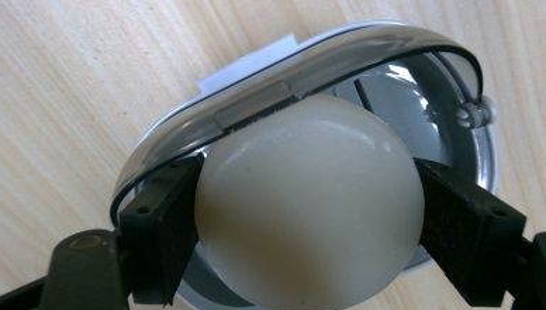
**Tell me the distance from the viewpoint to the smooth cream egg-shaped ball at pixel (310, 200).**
Estimated at 78mm.

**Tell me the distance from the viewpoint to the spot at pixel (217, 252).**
Estimated at 85mm.

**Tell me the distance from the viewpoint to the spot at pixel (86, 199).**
Estimated at 158mm.

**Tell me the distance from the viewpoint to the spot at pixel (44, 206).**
Estimated at 159mm.

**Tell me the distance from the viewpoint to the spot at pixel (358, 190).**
Estimated at 78mm.

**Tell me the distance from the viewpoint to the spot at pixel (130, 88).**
Estimated at 138mm.

